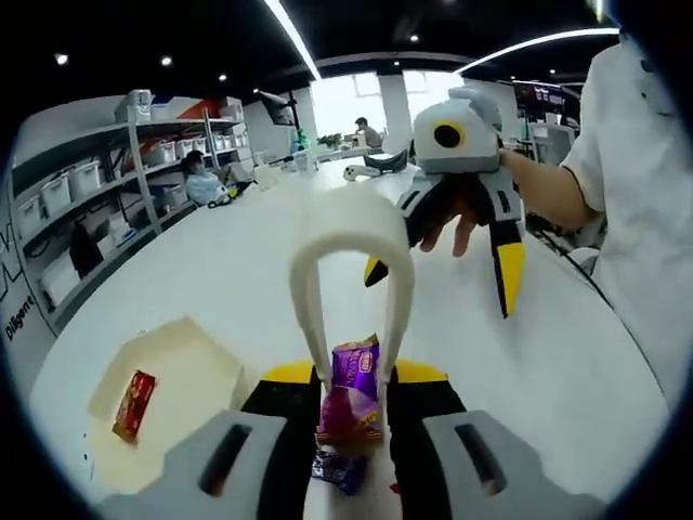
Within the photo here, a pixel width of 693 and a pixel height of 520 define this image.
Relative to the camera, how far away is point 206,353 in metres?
0.173

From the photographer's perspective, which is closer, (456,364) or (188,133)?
(456,364)

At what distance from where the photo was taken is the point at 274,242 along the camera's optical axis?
40.6 cm

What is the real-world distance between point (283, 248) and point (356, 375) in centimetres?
28.7

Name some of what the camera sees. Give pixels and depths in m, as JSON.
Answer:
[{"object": "purple-wrapped candy", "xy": [351, 395], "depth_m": 0.116}]

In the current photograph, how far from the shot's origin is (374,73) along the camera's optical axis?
4.153 meters

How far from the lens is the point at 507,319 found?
16.9 centimetres

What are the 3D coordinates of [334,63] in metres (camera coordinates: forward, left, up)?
(3.529, 0.371, 4.184)

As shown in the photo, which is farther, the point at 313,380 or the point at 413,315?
the point at 413,315

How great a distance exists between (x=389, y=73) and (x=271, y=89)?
9.499 ft

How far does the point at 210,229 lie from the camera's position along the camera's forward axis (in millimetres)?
605

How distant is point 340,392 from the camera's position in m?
0.121

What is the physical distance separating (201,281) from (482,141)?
1.376 feet

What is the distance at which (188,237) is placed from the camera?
0.585 meters

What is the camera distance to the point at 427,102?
4.457 metres

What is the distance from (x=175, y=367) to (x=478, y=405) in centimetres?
26.5

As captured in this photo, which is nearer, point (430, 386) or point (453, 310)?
point (430, 386)

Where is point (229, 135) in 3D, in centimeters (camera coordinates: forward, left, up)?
(314.7, 213.7, 215.7)
